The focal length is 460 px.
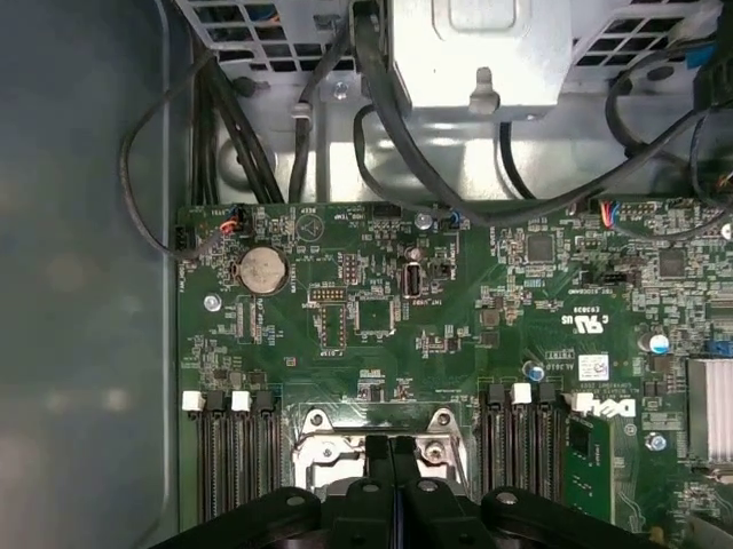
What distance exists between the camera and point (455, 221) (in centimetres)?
18.7

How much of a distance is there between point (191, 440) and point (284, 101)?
165 mm

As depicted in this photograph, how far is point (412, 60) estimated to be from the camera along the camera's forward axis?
0.12 metres

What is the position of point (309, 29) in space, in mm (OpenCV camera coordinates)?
(-21, -98, 176)

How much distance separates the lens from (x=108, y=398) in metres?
0.15

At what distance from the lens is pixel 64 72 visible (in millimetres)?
132

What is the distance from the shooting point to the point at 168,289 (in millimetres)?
199

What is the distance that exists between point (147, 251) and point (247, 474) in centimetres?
10.5

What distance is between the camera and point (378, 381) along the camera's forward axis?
201mm

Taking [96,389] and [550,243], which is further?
[550,243]

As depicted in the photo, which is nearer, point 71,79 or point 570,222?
point 71,79

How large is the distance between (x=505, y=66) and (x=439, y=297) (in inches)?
4.08

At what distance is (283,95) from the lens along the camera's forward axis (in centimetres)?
22.2

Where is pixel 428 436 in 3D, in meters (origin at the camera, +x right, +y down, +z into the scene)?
(0.028, 0.067, 0.195)

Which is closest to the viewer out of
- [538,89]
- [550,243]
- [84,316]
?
[538,89]

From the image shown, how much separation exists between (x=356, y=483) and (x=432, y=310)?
100mm

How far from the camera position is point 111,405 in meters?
0.16

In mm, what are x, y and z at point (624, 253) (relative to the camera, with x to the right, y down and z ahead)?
(116, -12, 200)

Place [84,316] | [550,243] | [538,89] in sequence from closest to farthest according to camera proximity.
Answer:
[538,89] → [84,316] → [550,243]

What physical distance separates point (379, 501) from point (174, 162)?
17.0 centimetres

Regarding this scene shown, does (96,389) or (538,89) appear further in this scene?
(96,389)

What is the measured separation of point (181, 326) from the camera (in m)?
0.20

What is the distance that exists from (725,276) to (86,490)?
10.35 inches
